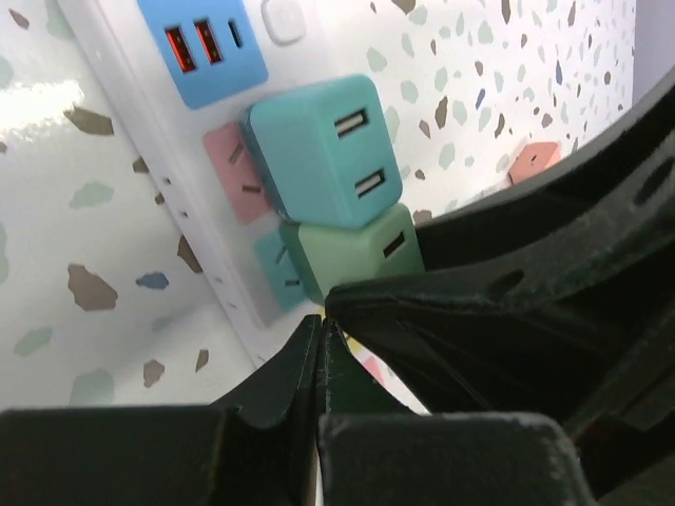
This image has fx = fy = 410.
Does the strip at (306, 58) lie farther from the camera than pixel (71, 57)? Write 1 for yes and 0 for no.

1

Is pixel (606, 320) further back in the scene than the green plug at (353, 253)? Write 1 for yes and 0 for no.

0

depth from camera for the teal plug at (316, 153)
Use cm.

roughly 11.4 cm

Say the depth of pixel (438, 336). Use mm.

roughly 113 mm

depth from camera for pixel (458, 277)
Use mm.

roughly 100 mm

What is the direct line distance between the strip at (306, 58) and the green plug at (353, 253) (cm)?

roughly 8.2 cm

